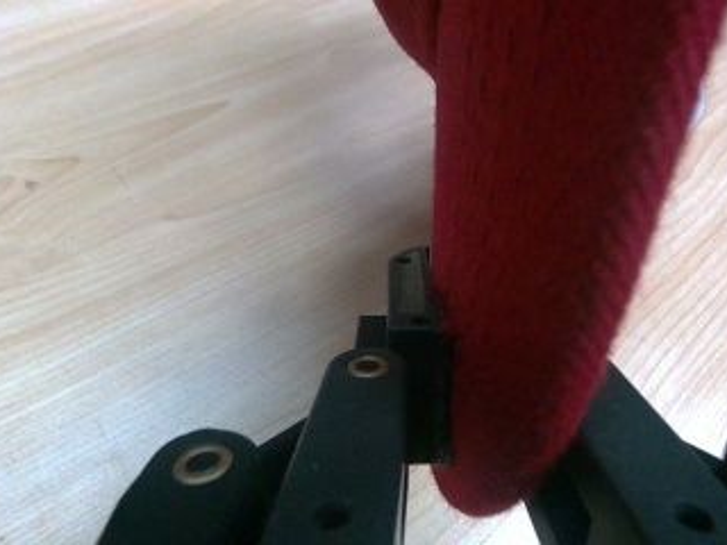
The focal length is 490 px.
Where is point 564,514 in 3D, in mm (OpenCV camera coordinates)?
(28, 34, 66)

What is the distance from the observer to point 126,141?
0.759 feet

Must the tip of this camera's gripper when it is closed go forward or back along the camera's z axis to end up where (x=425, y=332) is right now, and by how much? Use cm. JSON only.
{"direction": "back", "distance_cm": 2.9}

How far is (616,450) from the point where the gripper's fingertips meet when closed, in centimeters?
5.9

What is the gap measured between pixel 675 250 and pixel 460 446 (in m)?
0.20

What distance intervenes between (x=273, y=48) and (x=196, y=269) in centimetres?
14.7

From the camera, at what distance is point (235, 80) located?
26.0 centimetres

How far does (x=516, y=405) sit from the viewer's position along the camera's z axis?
67 mm

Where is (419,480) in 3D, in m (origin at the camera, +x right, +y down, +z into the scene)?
(0.019, 0.069, 0.162)

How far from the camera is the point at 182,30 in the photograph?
10.97 inches

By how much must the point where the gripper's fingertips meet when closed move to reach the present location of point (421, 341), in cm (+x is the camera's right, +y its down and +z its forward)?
(-0.8, 0.9, -2.9)

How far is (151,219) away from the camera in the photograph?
0.689 feet

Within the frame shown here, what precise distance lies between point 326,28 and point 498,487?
0.933ft

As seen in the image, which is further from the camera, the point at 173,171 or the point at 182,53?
the point at 182,53

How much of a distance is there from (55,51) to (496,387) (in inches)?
11.34

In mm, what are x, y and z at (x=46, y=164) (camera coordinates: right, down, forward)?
(-136, -46, 221)

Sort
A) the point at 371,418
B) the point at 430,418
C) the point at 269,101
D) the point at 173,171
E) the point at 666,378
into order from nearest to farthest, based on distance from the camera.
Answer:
the point at 371,418, the point at 430,418, the point at 666,378, the point at 173,171, the point at 269,101

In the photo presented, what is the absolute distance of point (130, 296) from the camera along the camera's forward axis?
0.626 feet

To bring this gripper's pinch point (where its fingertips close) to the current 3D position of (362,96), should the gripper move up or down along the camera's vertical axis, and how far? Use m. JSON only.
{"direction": "up", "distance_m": 0.096}

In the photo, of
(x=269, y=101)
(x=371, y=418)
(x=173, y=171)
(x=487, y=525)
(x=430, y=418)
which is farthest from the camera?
(x=269, y=101)

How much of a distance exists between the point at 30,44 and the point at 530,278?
0.30 meters

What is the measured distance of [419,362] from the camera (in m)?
0.08

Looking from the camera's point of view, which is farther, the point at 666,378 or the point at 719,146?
the point at 719,146

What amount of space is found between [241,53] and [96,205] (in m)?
0.12

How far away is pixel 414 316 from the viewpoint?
8.5cm

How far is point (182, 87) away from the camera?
25.4cm
